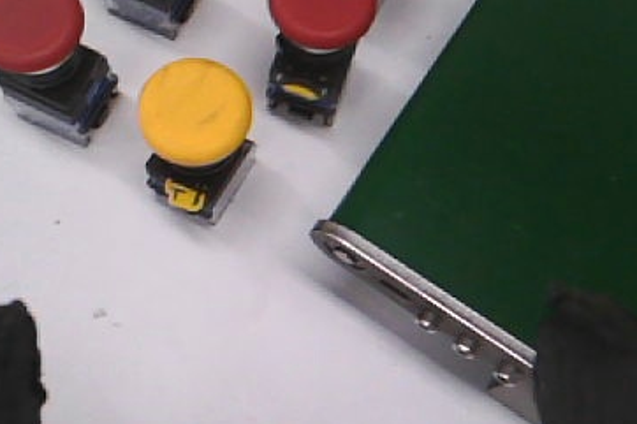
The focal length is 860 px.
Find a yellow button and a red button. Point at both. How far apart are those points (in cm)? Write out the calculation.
Yellow button: at (197, 108), depth ≈ 28.2 cm
Red button: at (25, 20), depth ≈ 29.2 cm
Offset across the image ≈ 6.6 cm
Depth offset = 29.2 - 28.2 = 1.0 cm
Straight-line distance = sqrt(offset across the image^2 + depth offset^2) = sqrt(6.6^2 + 1.0^2) = 6.7 cm
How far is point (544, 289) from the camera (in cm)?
27.0
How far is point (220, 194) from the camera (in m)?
0.318
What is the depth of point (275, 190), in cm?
35.1
